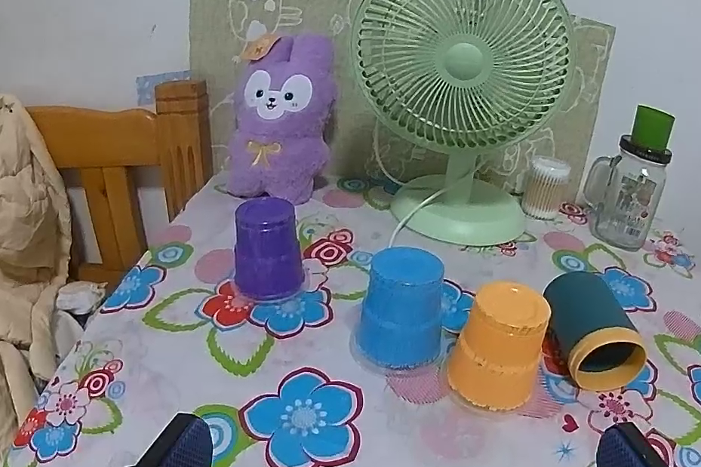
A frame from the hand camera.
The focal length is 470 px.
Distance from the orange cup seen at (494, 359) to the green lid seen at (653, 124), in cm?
Taking depth into account, the green lid seen at (653, 124) and the orange cup seen at (494, 359) are 40.1 cm apart.

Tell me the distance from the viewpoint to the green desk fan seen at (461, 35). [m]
The estimated depth of the green desk fan seen at (461, 35) from the camera is 0.370 m.

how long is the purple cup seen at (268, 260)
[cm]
From one end to the other, the purple cup seen at (268, 260) is roughly 9.3 cm.

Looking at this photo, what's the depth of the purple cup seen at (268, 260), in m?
The distance from the camera to the purple cup seen at (268, 260) is 0.390 m.

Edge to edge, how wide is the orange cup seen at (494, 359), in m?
From the image, the width of the orange cup seen at (494, 359) is estimated at 0.057 m.

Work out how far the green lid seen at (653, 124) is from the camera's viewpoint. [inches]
The distance from the camera to the green lid seen at (653, 124) is 19.4 in.

